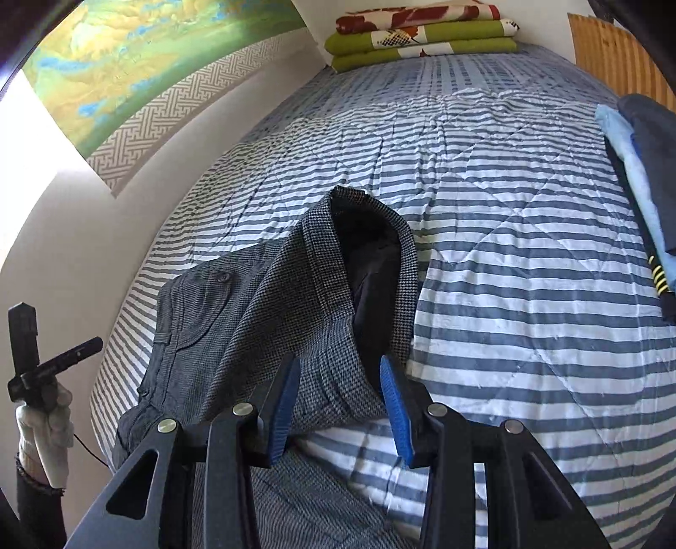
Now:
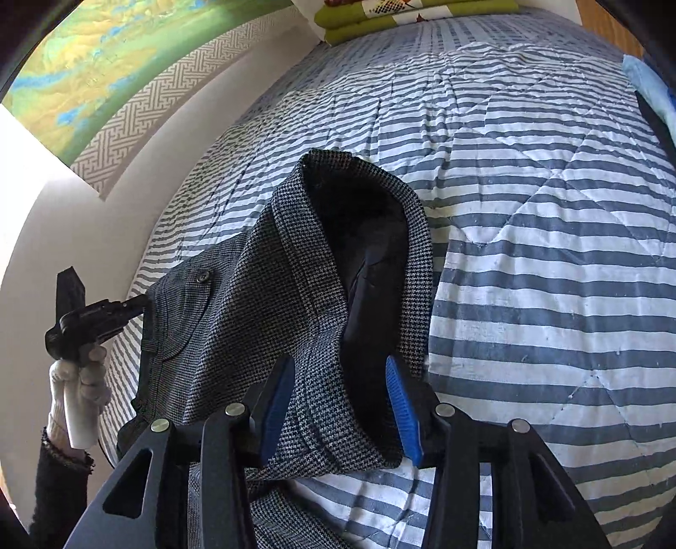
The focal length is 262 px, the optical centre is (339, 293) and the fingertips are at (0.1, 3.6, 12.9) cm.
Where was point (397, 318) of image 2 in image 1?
[391, 311]
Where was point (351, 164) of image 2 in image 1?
[364, 199]
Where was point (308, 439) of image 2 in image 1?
[329, 392]
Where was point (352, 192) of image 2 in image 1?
[362, 220]
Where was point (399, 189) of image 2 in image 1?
[396, 221]
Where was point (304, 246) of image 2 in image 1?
[324, 257]
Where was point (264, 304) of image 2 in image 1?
[289, 299]
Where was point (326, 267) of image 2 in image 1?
[338, 274]
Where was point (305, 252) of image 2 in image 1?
[324, 262]
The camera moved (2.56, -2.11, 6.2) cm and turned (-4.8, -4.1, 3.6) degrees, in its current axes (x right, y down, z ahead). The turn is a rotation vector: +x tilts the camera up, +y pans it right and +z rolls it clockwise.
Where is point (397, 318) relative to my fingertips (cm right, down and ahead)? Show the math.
In image 1: (391, 311)
Lens distortion: small
Without the rotation = (391, 311) rotated by (4.8, 4.1, -3.6) degrees = (411, 285)
Parallax in y = 285 - 318 = -33 px
Pixels from centre = 285 - 293 = -8 px
Depth = (focal length * move down - pixels from centre * move ahead) / parallax = (262 * (-2.11) - (-8) * 6.2) / (-33) = (-552.82 - (-49.6)) / (-33) = -503.22 / (-33) = 15.2 cm
Right of the camera = (x - centre x) * depth / focal length = (397 - 339) * 15.2 / 262 = 3.4 cm
Down from the camera = (y - centre y) * depth / focal length = (318 - 293) * 15.2 / 262 = 1.5 cm
From the fingertips = (right, down, depth) - fingertips = (3.4, 1.5, 15.2) - (0.1, 3.6, 12.9) = (3.3, -2.1, 2.3) cm
Is that point where the fingertips would close? no
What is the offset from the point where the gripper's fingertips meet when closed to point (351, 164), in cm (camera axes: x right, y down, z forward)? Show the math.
In image 1: (364, 199)
Lens distortion: small
Without the rotation = (364, 199) rotated by (4.8, 4.1, -3.6) degrees = (377, 170)
Parallax in x = 377 - 351 = 26 px
Pixels from centre = 377 - 339 = 38 px
Depth = (focal length * move right - pixels from centre * move ahead) / parallax = (262 * 2.56 - 38 * 6.2) / 26 = (670.72 - 235.6) / 26 = 435.12 / 26 = 16.7 cm
Right of the camera ≈ 0.8 cm
Down from the camera ≈ -9.0 cm
From the fingertips = (right, down, depth) - fingertips = (0.8, -9.0, 16.7) - (0.1, 3.6, 12.9) = (0.7, -12.6, 3.8) cm
Is that point where the fingertips would close? no
